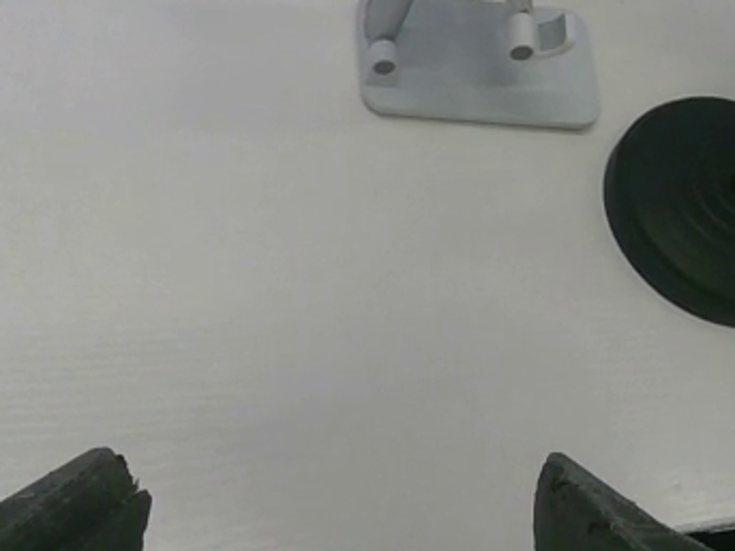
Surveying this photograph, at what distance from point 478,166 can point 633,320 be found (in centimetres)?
9.3

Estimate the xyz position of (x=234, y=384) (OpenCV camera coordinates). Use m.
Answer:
(-0.049, 0.041, 0.340)

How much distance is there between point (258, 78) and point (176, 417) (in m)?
0.16

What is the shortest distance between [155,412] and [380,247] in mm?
113

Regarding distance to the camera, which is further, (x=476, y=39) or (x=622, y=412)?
(x=476, y=39)

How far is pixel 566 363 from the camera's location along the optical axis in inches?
14.64

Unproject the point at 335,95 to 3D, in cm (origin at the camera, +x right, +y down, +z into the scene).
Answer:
(-1.4, -7.7, 41.2)

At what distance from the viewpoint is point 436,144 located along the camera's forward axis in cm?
41.0

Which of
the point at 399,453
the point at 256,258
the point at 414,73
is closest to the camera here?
the point at 399,453

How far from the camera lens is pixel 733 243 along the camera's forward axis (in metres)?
0.40

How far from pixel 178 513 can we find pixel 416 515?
0.09 meters

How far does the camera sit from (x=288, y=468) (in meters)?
0.33

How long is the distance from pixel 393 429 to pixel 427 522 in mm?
36

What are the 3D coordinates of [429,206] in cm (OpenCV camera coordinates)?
(2.6, -2.8, 39.4)

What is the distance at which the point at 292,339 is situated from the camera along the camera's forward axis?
1.158 ft

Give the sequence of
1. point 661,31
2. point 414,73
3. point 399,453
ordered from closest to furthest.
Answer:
point 399,453 < point 414,73 < point 661,31

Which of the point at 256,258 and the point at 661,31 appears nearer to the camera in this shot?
the point at 256,258

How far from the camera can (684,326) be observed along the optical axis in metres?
0.39

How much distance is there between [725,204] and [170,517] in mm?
264

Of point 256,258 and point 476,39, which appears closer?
point 256,258

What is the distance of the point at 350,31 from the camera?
1.410ft

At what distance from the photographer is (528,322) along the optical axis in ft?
1.24

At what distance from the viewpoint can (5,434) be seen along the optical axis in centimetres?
31.5
